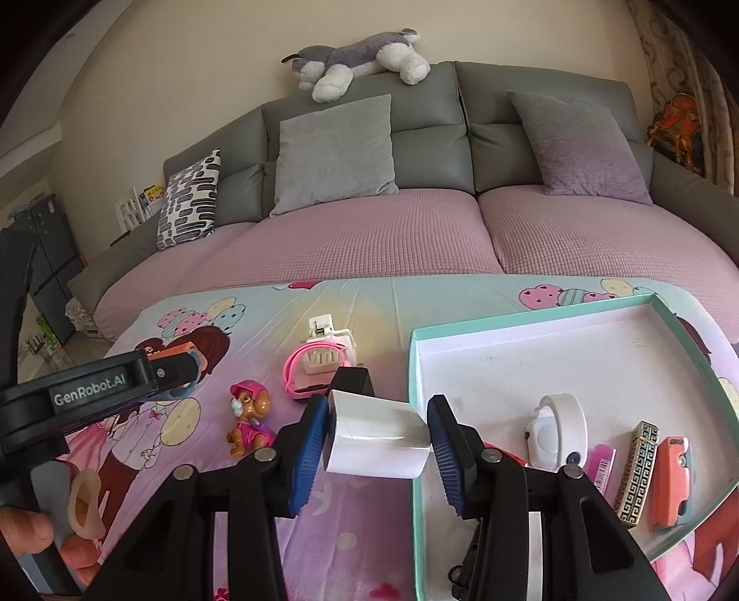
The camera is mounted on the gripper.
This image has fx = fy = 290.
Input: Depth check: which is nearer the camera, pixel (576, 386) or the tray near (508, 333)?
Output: pixel (576, 386)
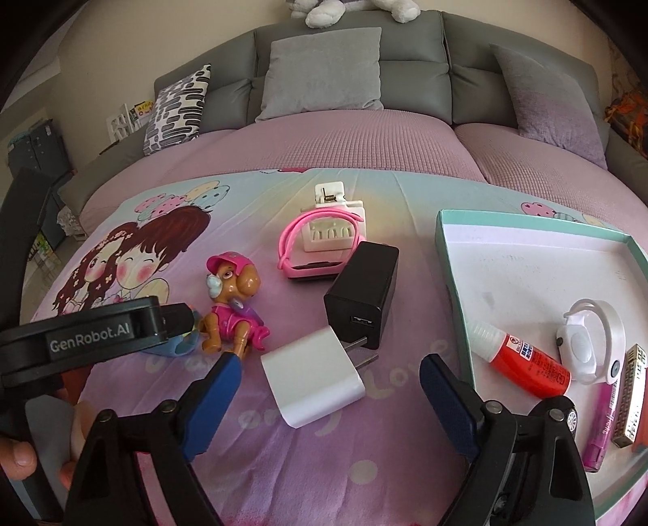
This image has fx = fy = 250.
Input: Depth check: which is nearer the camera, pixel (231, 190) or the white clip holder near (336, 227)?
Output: the white clip holder near (336, 227)
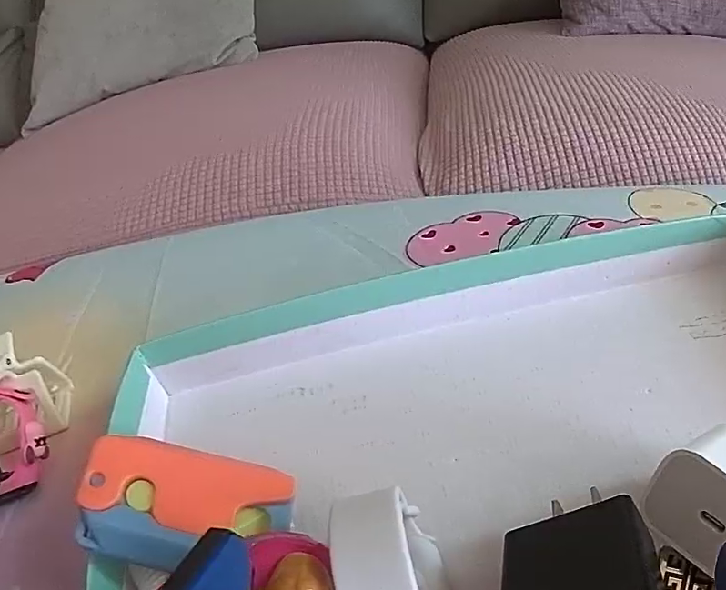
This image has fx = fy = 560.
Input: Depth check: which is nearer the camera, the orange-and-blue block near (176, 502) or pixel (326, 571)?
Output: pixel (326, 571)
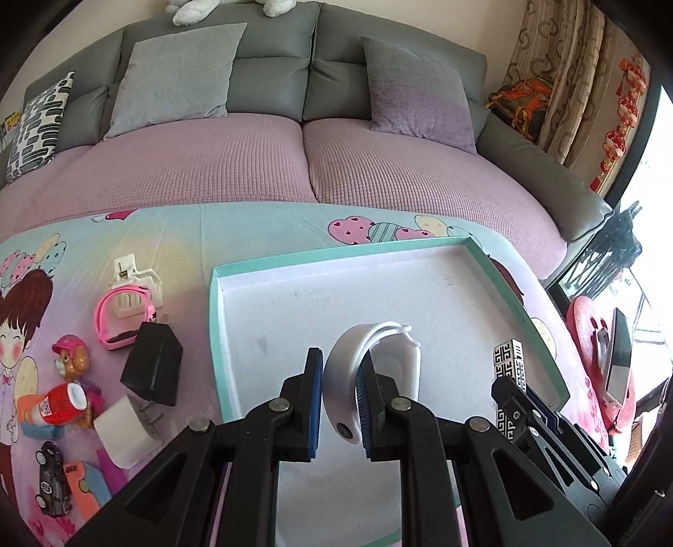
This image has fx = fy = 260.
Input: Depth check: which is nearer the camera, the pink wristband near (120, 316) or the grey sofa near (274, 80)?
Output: the pink wristband
